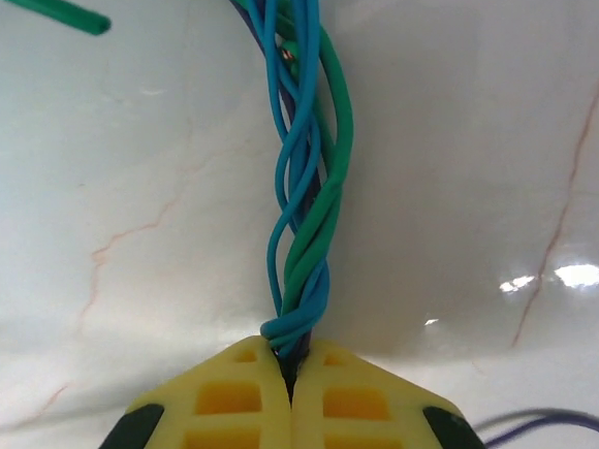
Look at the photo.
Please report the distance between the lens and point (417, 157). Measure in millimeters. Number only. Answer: 80
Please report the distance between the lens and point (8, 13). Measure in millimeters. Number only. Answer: 86
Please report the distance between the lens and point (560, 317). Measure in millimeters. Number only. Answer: 86
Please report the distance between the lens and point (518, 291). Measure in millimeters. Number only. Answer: 86
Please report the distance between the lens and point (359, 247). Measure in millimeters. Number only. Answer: 89
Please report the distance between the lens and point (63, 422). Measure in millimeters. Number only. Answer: 129
